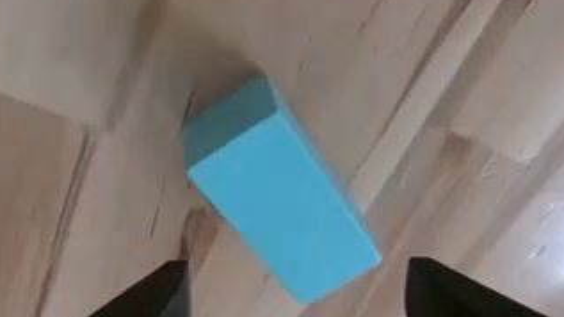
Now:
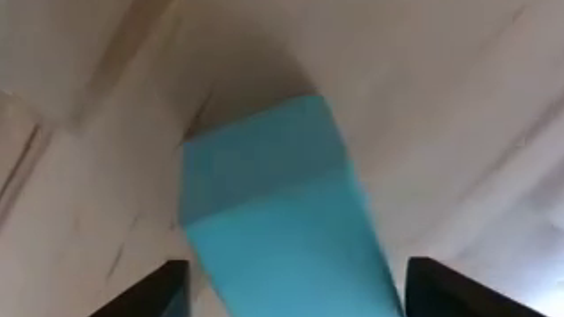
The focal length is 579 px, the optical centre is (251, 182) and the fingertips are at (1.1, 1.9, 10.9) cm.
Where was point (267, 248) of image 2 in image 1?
[243, 176]
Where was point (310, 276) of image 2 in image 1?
[276, 190]
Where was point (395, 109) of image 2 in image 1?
[318, 76]
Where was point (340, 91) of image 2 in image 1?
[279, 71]
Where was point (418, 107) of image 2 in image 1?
[333, 72]
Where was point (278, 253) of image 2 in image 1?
[251, 179]
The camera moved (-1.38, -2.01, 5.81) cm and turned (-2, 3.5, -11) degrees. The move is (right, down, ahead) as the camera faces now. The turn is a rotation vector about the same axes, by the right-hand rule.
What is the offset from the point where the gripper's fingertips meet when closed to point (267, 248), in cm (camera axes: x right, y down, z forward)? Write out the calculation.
Same point in image 1: (243, 176)
Lens distortion: small
With the camera's turn undone = (243, 176) rotated by (2, -3.5, 11) degrees = (211, 151)
Shift in y = 151 - 248 = -97 px
Pixels from centre = 151 - 182 = -31 px
Depth = (focal length * move down - pixels from centre * move ahead) / shift = (579 * (-2.01) - (-31) * 5.81) / (-97) = (-1163.79 - (-180.11)) / (-97) = -983.68 / (-97) = 10.1 cm
Right of the camera = (x - centre x) * depth / focal length = (267 - 251) * 10.1 / 579 = 0.3 cm
Down from the camera = (y - centre y) * depth / focal length = (248 - 182) * 10.1 / 579 = 1.2 cm
From the fingertips = (right, down, depth) - fingertips = (0.3, 1.2, 10.1) - (1.1, 1.9, 10.9) = (-0.8, -0.7, -0.8) cm
If I closed now, would that point be between the fingertips? yes
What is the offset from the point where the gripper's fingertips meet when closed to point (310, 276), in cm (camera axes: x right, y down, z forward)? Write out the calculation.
Same point in image 1: (276, 190)
Lens distortion: small
With the camera's turn undone = (276, 190) rotated by (2, -3.5, 11) degrees = (241, 171)
Shift in y = 171 - 276 = -105 px
Pixels from centre = 171 - 182 = -11 px
Depth = (focal length * move down - pixels from centre * move ahead) / shift = (579 * (-2.01) - (-11) * 5.81) / (-105) = (-1163.79 - (-63.91)) / (-105) = -1099.88 / (-105) = 10.5 cm
Right of the camera = (x - centre x) * depth / focal length = (310 - 251) * 10.5 / 579 = 1.1 cm
Down from the camera = (y - centre y) * depth / focal length = (276 - 182) * 10.5 / 579 = 1.7 cm
From the fingertips = (right, down, depth) - fingertips = (1.1, 1.7, 10.5) - (1.1, 1.9, 10.9) = (0.0, -0.2, -0.4) cm
If I closed now, would that point be between the fingertips? yes
